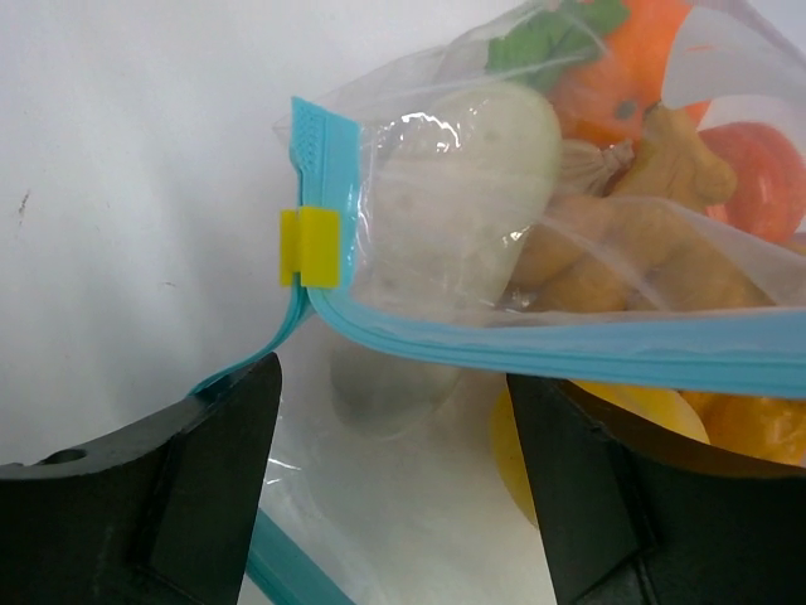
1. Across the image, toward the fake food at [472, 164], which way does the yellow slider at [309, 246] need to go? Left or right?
Right.
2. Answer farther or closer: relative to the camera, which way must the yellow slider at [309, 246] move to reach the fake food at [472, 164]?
Farther.
